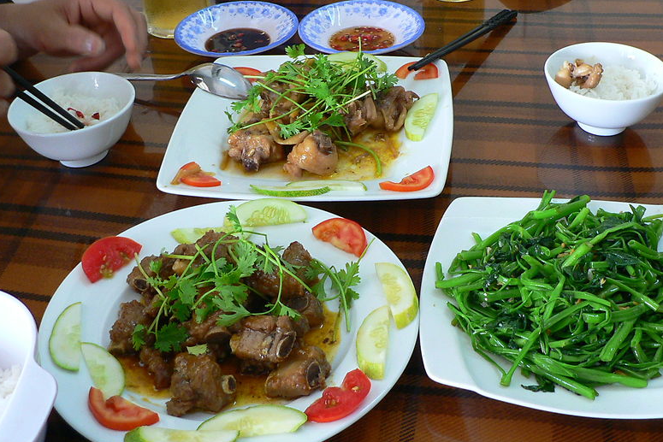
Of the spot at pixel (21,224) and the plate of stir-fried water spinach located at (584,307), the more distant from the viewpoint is the spot at pixel (21,224).
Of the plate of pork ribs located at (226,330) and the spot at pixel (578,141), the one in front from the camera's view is the plate of pork ribs located at (226,330).
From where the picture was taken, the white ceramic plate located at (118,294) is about 75.9 centimetres away.
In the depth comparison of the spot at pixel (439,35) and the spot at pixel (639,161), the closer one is the spot at pixel (639,161).
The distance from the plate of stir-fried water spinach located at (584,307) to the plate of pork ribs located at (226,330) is 24.3 centimetres.
